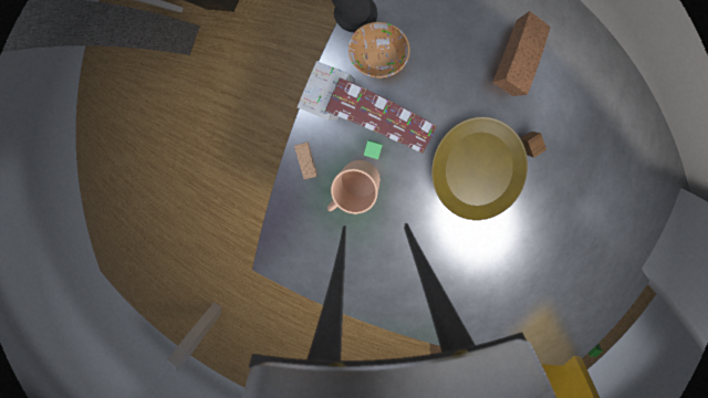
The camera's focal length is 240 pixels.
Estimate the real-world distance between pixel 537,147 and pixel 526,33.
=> 23.9 cm
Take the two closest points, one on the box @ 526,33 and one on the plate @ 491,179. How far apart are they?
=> 6.8 cm
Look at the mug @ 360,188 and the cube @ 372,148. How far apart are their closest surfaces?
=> 1.7 cm
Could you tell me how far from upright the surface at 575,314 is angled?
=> 90°
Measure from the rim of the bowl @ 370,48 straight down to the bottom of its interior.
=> 3.9 cm
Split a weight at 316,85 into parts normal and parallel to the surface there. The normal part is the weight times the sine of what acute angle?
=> 90°
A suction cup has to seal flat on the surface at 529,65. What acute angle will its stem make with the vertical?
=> 0°
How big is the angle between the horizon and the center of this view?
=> 68°
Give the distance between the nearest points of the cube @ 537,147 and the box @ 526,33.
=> 9.1 cm
